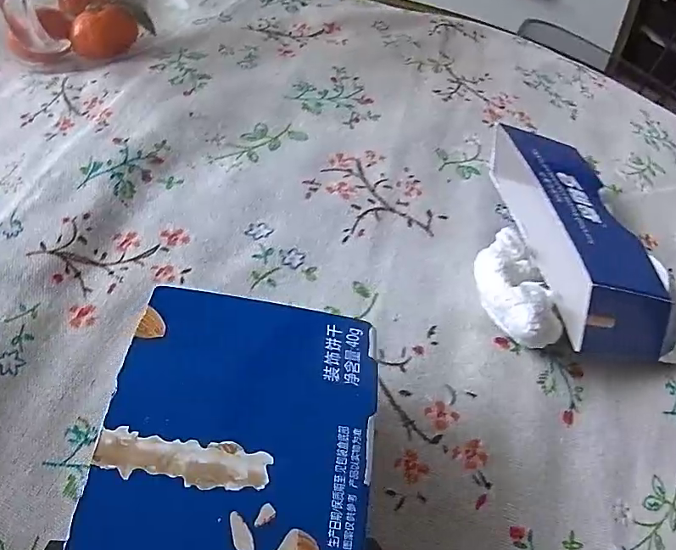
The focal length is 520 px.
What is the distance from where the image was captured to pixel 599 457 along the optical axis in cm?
15.3

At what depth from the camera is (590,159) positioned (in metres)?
0.260

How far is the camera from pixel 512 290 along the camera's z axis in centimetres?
16.0

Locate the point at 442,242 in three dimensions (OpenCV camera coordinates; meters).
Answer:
(0.040, -0.014, 0.201)

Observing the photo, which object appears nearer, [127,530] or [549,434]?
[127,530]

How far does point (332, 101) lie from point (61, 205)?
0.138 meters

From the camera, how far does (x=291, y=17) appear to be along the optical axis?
0.315 metres

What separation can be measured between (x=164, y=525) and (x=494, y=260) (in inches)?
5.23

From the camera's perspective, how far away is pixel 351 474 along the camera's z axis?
0.101 m

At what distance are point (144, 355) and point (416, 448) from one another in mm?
83

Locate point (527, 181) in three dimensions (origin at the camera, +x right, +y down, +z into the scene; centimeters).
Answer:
(7.4, -3.9, 19.3)

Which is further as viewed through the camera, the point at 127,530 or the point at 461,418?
the point at 461,418

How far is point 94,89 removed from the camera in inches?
9.64

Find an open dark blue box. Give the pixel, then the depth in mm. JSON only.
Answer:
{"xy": [584, 244], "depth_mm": 169}

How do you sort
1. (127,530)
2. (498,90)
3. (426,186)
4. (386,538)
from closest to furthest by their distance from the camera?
1. (127,530)
2. (386,538)
3. (426,186)
4. (498,90)

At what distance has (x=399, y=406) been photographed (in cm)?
15.5

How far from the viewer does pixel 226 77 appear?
258mm

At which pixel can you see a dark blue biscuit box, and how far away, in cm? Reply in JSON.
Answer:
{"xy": [228, 499], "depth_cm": 9.1}

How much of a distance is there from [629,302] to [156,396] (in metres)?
0.154
